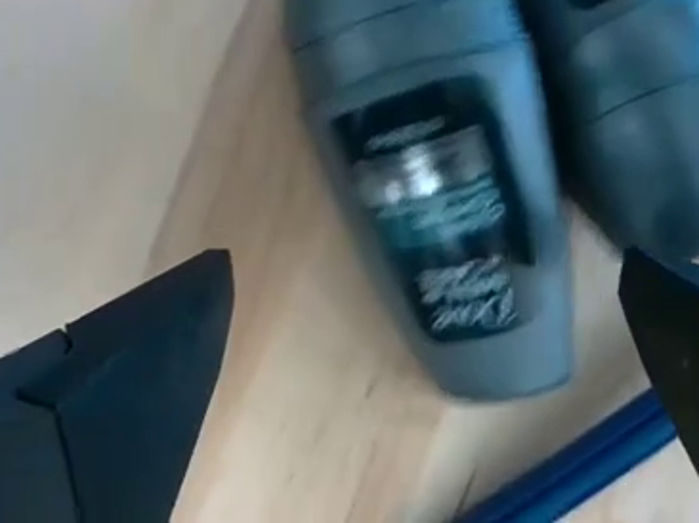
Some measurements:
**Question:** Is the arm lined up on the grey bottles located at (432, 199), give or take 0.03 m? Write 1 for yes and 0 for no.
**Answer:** 1

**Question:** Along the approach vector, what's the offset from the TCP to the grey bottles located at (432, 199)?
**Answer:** Approximately 0.9 cm.

